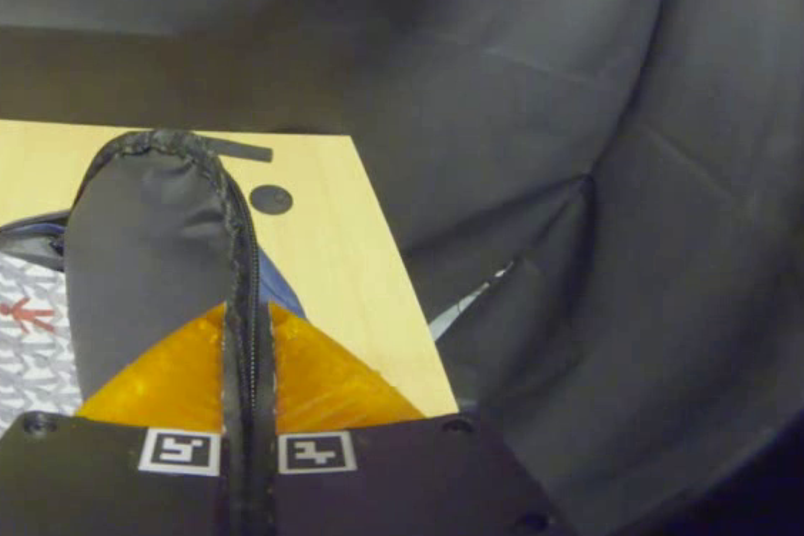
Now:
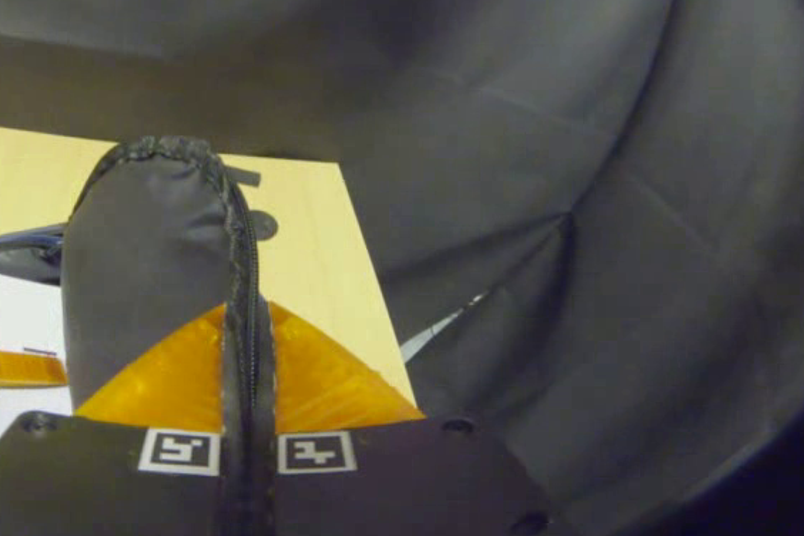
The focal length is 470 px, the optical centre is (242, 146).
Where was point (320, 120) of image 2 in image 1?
[328, 91]
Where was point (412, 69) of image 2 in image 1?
[417, 33]
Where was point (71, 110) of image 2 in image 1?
[80, 96]
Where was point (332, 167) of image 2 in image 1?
[344, 139]
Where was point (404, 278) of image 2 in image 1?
[428, 249]
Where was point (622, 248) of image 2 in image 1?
[644, 207]
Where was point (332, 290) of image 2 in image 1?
[353, 266]
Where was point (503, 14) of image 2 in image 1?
out of view
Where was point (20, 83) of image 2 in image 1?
[27, 73]
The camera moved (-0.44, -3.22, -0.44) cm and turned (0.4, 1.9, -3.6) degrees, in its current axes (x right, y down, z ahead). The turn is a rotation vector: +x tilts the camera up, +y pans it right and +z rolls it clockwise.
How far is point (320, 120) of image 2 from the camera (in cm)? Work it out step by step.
Match in image 1: (328, 91)
Lens distortion: too large to triangulate
Depth by eye ≈ 64.5 cm
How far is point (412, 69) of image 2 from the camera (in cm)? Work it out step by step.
Match in image 1: (417, 33)
Lens distortion: too large to triangulate
Depth by eye ≈ 56.4 cm
